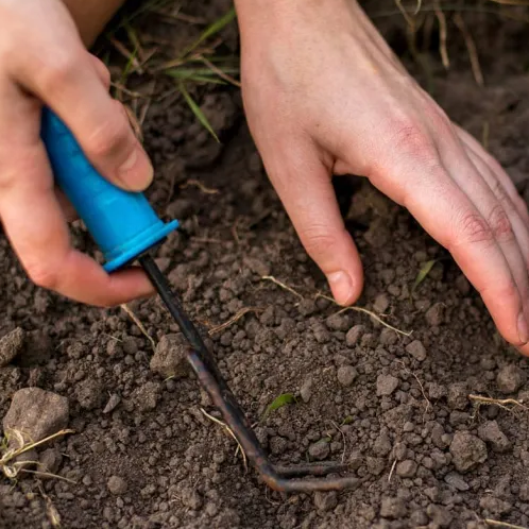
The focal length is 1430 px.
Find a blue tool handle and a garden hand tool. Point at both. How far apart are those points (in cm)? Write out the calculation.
Blue tool handle: pixel (102, 201), depth ≈ 51.9 cm
Garden hand tool: pixel (137, 246), depth ≈ 52.4 cm
Difference across the image ≈ 2.1 cm
Depth difference = 52.4 - 51.9 = 0.5 cm
Total distance = sqrt(difference across the image^2 + depth difference^2) = sqrt(2.1^2 + 0.5^2) = 2.2 cm
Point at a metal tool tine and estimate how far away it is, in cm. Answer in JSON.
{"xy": [234, 409], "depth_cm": 58.4}
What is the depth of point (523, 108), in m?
0.76
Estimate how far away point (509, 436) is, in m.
0.62
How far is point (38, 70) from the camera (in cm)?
47.8
